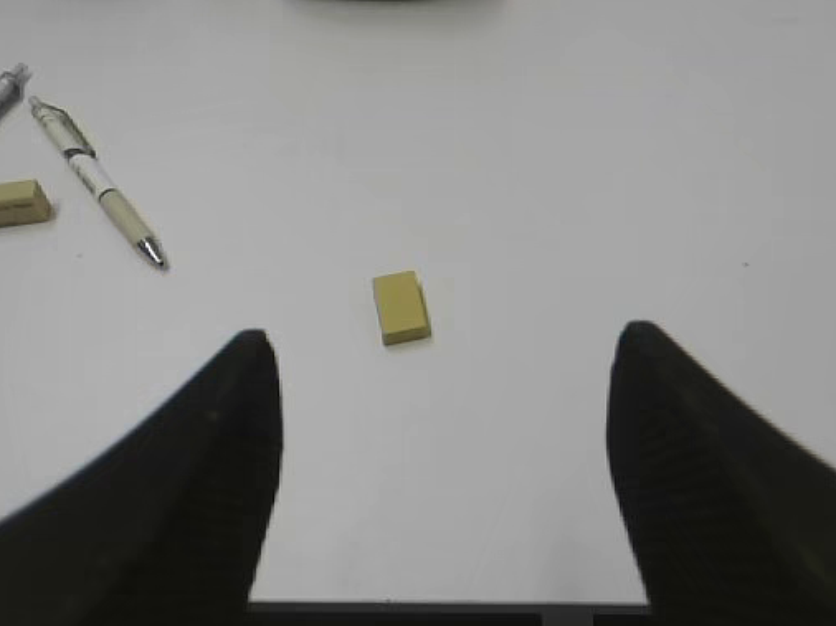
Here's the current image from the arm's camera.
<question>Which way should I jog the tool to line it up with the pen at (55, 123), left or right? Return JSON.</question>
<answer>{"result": "left"}</answer>
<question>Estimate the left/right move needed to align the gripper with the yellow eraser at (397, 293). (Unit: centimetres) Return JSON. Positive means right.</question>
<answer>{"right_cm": -2.1}</answer>
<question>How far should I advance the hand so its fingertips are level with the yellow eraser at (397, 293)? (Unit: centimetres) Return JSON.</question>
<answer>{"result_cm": 23.2}</answer>
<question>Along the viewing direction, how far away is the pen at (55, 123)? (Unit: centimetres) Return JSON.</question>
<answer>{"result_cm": 44.7}</answer>
